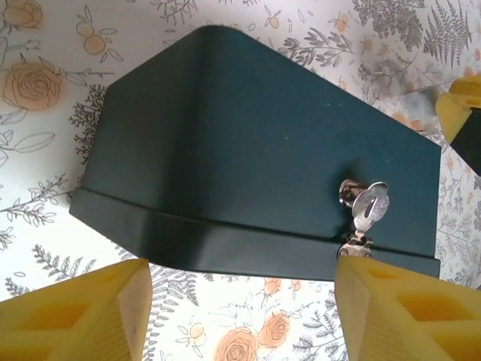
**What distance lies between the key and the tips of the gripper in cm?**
7.5

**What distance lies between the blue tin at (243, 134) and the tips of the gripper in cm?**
4.4

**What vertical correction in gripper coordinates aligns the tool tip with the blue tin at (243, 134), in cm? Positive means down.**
-2.3

